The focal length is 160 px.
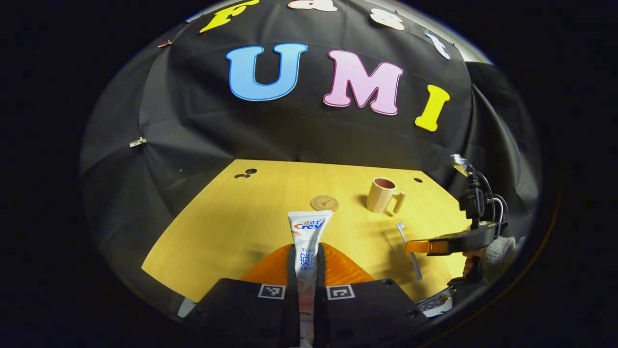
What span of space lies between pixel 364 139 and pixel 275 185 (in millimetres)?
474

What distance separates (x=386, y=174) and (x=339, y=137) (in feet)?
1.074

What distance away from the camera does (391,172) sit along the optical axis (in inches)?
29.79

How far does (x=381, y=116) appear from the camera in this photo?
605 mm

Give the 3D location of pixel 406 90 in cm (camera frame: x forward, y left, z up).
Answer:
(51.6, -46.7, 47.4)

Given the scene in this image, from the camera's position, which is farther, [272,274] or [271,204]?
[271,204]

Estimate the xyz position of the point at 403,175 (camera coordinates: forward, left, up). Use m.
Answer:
(0.734, -0.515, 0.014)

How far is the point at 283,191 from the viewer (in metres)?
0.551

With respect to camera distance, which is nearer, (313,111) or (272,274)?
(272,274)

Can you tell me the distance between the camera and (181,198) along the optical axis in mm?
585

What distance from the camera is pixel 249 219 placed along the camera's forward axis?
39.4 cm

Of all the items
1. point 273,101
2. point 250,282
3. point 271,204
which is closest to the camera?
point 250,282

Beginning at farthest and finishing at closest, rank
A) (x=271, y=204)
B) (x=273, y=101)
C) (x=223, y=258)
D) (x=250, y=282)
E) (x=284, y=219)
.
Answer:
(x=273, y=101)
(x=271, y=204)
(x=284, y=219)
(x=223, y=258)
(x=250, y=282)

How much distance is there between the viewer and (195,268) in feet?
0.700

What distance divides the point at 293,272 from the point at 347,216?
389mm

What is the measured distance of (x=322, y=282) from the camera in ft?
0.233

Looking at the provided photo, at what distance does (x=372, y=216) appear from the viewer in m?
0.445

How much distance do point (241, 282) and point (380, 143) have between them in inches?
31.20

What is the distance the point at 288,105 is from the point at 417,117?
0.647 m

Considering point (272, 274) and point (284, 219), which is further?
point (284, 219)

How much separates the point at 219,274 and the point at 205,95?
74.9 cm

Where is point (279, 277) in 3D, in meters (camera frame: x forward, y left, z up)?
(0.075, 0.018, -0.069)

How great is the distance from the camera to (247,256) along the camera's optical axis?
285 mm
